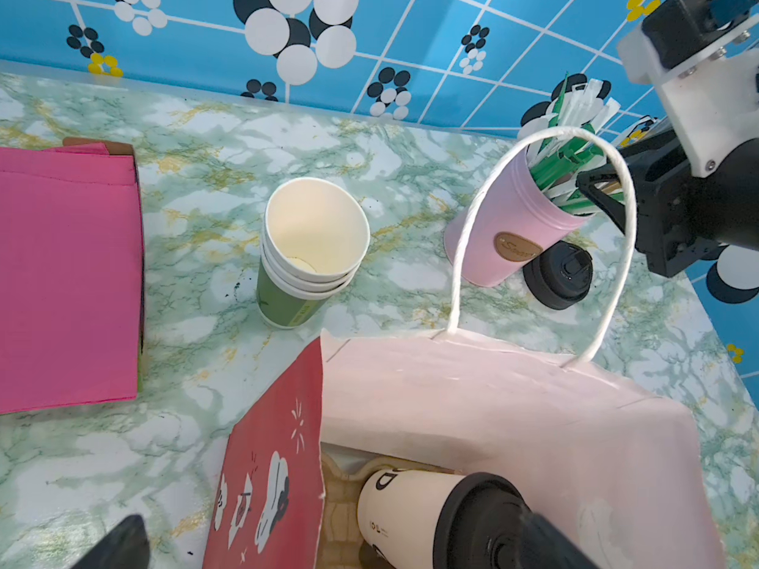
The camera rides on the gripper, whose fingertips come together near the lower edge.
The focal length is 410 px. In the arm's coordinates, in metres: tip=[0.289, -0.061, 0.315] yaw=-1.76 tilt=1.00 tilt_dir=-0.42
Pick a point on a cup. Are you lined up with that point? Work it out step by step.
Cup: pixel (396, 525)
Spot straight below the gripper: (236, 536)
Error right in the image ~ 0.123 m
Error up in the image ~ 0.007 m
Image right, in the arm's axes = (cos(yaw), sin(yaw)) = (cos(-1.76), sin(-1.76)) = (-0.188, -0.982)
Image up, in the arm's axes = (-sin(yaw), cos(yaw)) = (0.982, -0.188)
Move = error right * image right + error up * image up = 0.123 * (-0.188, -0.982) + 0.007 * (0.982, -0.188) = (-0.016, -0.122) m
Goal = tip + move = (0.289, -0.061) + (-0.016, -0.122) = (0.273, -0.183) m
Distance to move = sqrt((-0.016)**2 + (-0.122)**2) = 0.123 m
Lined up (within 0.02 m)? 0.123 >= 0.02, so no
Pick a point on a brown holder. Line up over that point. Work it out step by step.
Brown holder: pixel (338, 499)
Spot straight below the gripper: (236, 536)
Error right in the image ~ 0.105 m
Error up in the image ~ 0.027 m
Image right, in the arm's axes = (cos(yaw), sin(yaw)) = (cos(-1.76), sin(-1.76)) = (-0.188, -0.982)
Image up, in the arm's axes = (-sin(yaw), cos(yaw)) = (0.982, -0.188)
Move = error right * image right + error up * image up = 0.105 * (-0.188, -0.982) + 0.027 * (0.982, -0.188) = (0.007, -0.108) m
Goal = tip + move = (0.289, -0.061) + (0.007, -0.108) = (0.296, -0.169) m
Distance to move = sqrt(0.007**2 + (-0.108)**2) = 0.108 m
Lined up already (within 0.02 m)? 0.108 >= 0.02, so no
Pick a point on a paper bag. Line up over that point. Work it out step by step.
Paper bag: pixel (512, 415)
Spot straight below the gripper: (236, 536)
Error right in the image ~ 0.172 m
Error up in the image ~ 0.066 m
Image right, in the arm's axes = (cos(yaw), sin(yaw)) = (cos(-1.76), sin(-1.76)) = (-0.188, -0.982)
Image up, in the arm's axes = (-sin(yaw), cos(yaw)) = (0.982, -0.188)
Move = error right * image right + error up * image up = 0.172 * (-0.188, -0.982) + 0.066 * (0.982, -0.188) = (0.032, -0.181) m
Goal = tip + move = (0.289, -0.061) + (0.032, -0.181) = (0.321, -0.242) m
Distance to move = sqrt(0.032**2 + (-0.181)**2) = 0.184 m
Lined up already (within 0.02 m)? 0.184 >= 0.02, so no
